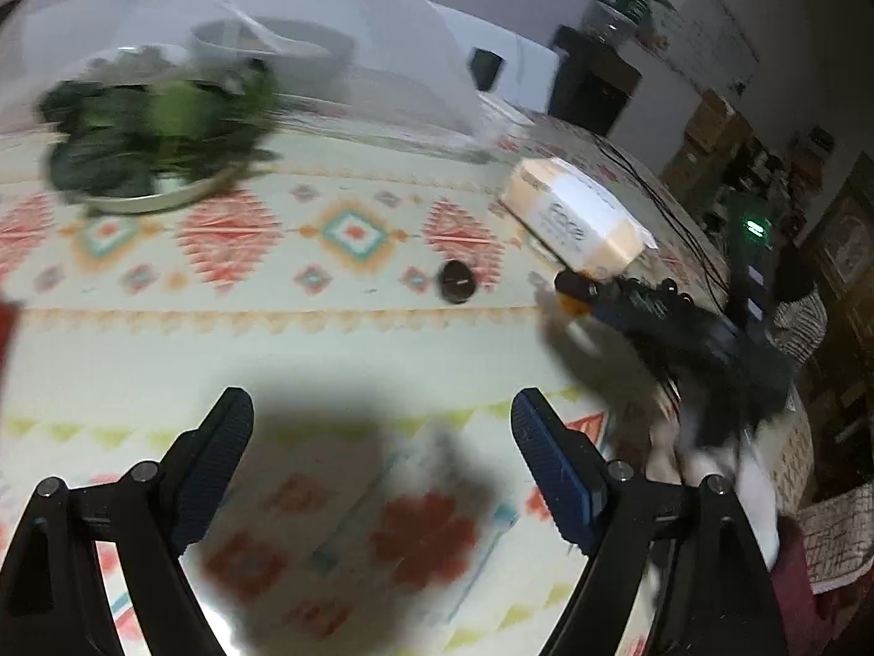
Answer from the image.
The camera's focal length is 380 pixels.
Prompt: Shooting from very close at one fixed distance, which of the tissue pack or the dark round fruit at (455, 283) would need fewer photos stitched together to cover all of it?
Response: the dark round fruit

Prompt: Which side of the tissue pack do I nudge, left or right, so it ends up farther from the middle of the image?
Response: left

Prompt: Sliding the tissue pack straight sideways out of the frame, which way is the shorter trip, right or left?
Response: right

